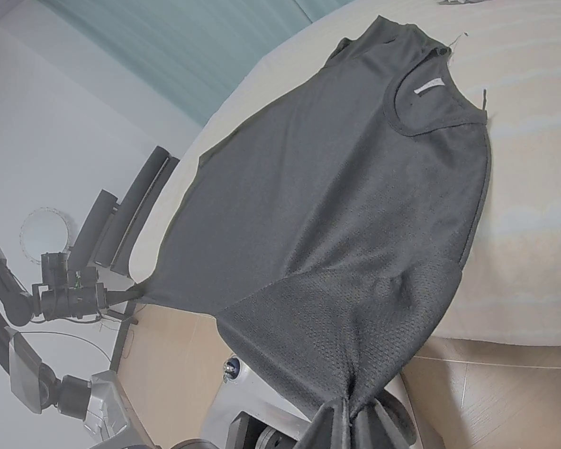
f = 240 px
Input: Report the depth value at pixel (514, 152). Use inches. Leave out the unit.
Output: 4.6
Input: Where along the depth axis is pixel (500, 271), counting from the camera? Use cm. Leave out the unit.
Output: 11.5
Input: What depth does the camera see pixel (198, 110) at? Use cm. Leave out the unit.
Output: 250.6
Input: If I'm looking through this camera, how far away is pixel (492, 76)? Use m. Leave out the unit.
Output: 0.165
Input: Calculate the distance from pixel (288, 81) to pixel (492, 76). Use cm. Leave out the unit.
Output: 49.8
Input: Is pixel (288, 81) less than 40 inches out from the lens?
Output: yes
